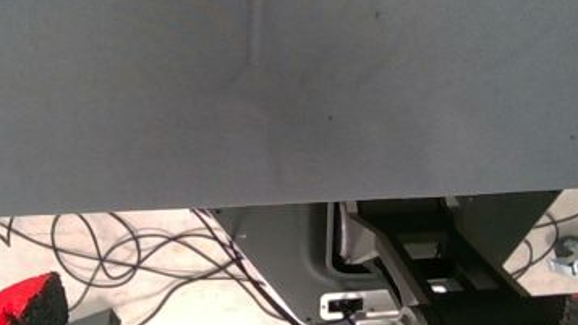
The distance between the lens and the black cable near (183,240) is 125.1 centimetres.
